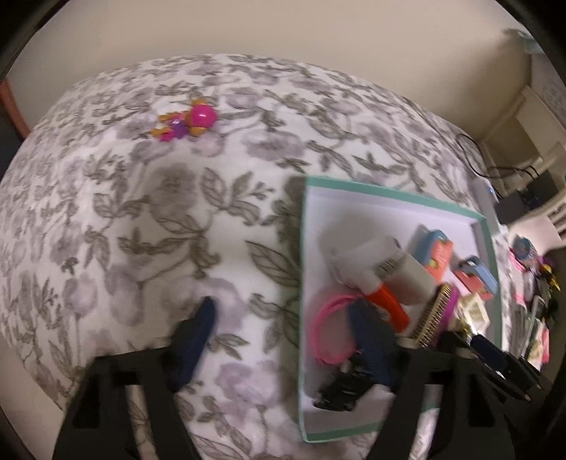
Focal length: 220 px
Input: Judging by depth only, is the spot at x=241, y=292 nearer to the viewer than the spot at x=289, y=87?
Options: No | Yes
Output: Yes
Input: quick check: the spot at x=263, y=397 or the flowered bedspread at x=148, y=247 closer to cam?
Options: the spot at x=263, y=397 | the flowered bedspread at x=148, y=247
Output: the spot at x=263, y=397
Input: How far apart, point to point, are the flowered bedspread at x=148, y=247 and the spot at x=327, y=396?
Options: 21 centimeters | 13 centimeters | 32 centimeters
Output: 21 centimeters
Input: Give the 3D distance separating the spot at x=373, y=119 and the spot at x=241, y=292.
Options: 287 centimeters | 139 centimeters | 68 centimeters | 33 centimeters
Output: 33 centimeters
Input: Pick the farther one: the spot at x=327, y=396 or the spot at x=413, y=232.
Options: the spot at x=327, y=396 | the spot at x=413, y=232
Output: the spot at x=413, y=232
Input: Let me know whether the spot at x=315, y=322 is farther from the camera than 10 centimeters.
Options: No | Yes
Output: Yes
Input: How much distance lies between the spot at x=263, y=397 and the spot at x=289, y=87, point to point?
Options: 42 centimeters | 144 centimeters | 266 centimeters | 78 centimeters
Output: 42 centimeters
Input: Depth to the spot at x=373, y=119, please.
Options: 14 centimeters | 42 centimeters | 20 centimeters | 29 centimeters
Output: 29 centimeters
